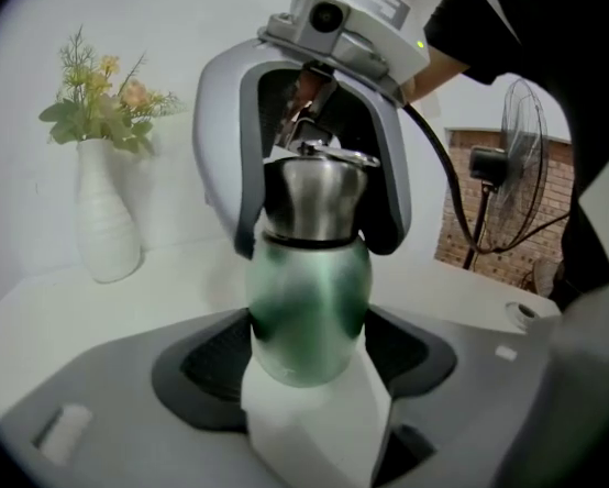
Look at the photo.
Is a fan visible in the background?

Yes, it is.

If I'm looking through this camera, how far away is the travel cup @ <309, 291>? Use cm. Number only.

7

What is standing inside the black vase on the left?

The vase is white; it holds flowers.

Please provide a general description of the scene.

A green and white container with a metallic upper part stands between the grey jaws of a gripper, above a white surface. A vase of flowers is on the left, while a fan and a brick wall are visible on the right. Part of a person in dark clothing appears at the right edge.

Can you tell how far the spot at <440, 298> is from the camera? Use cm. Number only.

20

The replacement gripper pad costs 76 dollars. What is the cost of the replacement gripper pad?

The replacement gripper pad costs 76 dollars.

